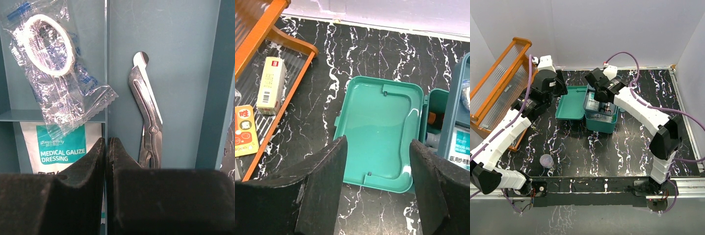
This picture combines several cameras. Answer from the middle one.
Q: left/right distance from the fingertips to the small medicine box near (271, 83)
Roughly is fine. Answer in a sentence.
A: The lateral offset of the small medicine box near (271, 83) from the gripper fingertips is 0.22m left.
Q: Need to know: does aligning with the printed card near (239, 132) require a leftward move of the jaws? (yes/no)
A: Yes.
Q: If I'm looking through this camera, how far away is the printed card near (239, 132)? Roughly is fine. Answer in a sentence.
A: In this image, the depth of the printed card near (239, 132) is roughly 0.39m.
